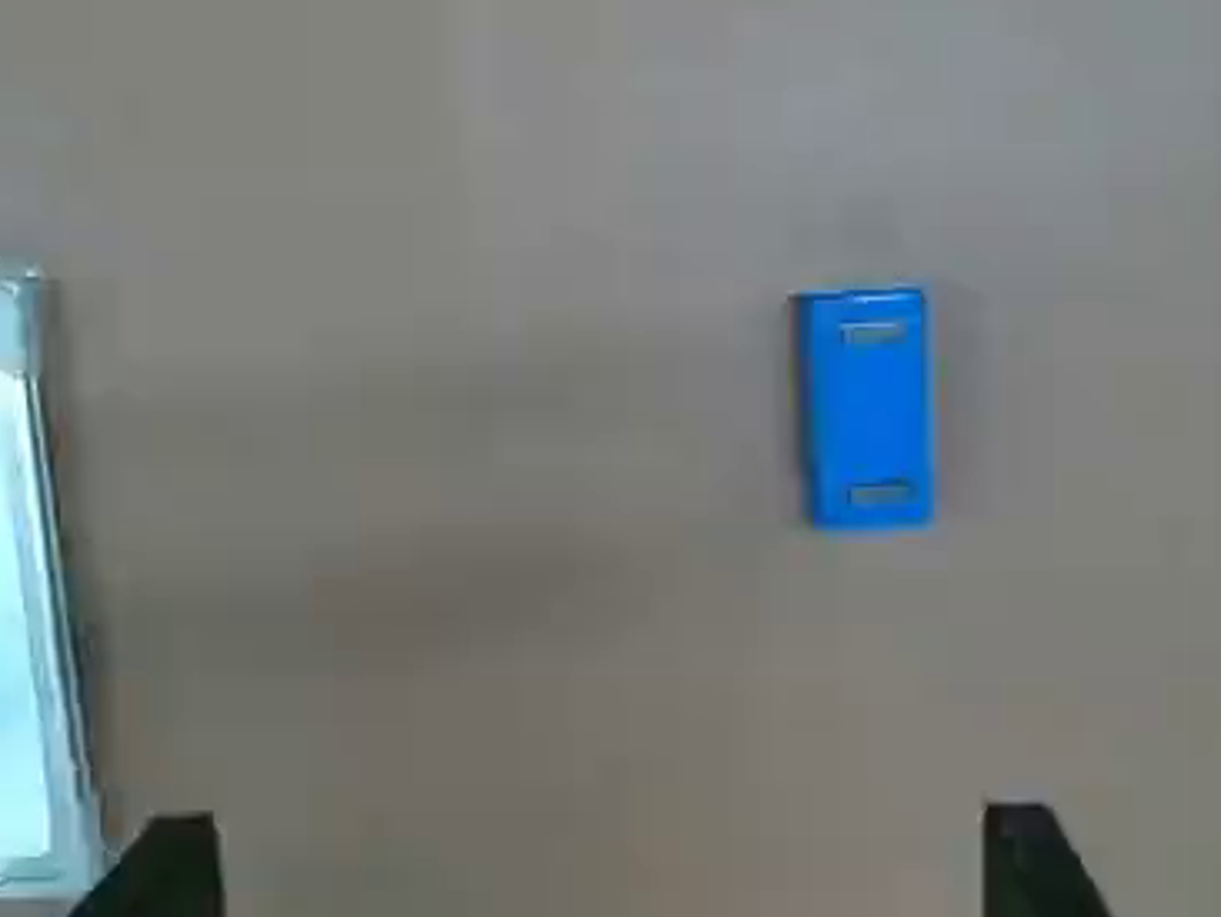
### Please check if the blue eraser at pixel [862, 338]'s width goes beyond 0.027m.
Yep.

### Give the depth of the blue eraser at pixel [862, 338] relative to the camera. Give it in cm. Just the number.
57.1

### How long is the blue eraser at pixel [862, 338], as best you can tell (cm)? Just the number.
10.7

